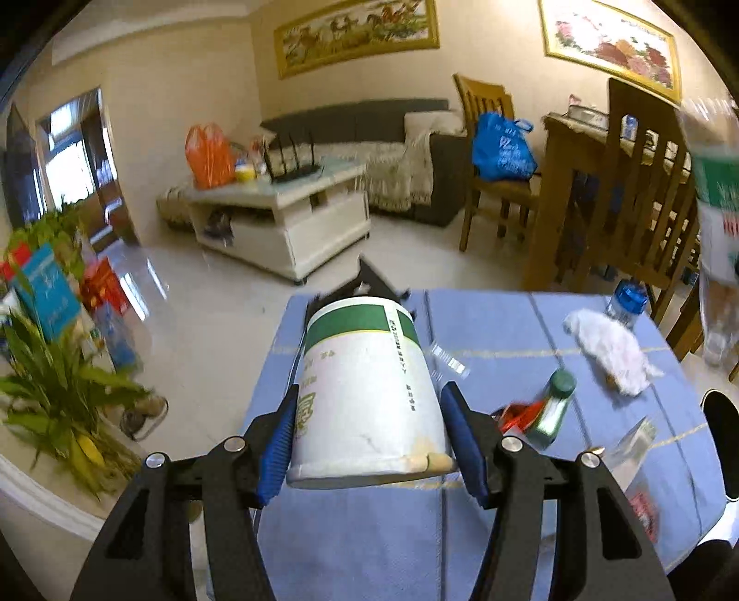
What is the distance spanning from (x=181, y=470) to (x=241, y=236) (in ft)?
4.865

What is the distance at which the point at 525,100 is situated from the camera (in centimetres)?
136.6

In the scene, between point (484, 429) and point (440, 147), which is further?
point (440, 147)

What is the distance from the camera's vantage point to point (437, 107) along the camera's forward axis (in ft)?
5.339

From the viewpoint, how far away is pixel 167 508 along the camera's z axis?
4.5 cm

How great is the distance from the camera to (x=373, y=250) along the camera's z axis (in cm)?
144.6

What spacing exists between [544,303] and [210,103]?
3.549 meters

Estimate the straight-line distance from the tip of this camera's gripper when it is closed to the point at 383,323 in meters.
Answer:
0.039

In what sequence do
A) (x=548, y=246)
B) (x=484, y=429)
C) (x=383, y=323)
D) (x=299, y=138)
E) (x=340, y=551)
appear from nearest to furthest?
(x=484, y=429) < (x=383, y=323) < (x=340, y=551) < (x=548, y=246) < (x=299, y=138)

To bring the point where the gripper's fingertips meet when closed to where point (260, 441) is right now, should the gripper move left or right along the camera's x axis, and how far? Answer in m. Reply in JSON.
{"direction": "left", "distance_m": 0.033}

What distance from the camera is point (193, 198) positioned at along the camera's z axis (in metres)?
1.425

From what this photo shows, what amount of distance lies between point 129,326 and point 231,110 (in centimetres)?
269.9

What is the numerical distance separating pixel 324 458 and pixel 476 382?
0.841 ft

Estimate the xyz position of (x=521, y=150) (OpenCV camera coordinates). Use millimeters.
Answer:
(690, -779, 1010)

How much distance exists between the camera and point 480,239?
1.465 meters

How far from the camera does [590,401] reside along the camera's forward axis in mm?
247

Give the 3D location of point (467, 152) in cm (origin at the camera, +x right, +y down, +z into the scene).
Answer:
(42.2, -74.0, 105.0)

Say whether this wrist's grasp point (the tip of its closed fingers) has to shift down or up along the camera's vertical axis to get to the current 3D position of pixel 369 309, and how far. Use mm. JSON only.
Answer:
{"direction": "up", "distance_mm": 39}

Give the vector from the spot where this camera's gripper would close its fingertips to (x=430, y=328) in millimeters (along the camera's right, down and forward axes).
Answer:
(76, -23, 232)

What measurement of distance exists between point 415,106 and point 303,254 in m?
1.547

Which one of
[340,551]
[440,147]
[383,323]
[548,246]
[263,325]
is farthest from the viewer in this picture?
[440,147]

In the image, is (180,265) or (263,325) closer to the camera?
(263,325)

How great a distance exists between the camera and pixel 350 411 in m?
0.083

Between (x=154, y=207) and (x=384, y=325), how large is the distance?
318.9 cm

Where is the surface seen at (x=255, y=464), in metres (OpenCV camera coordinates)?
(-0.032, 0.040, 0.066)

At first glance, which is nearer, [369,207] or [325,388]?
[325,388]

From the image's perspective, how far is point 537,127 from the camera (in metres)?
1.442
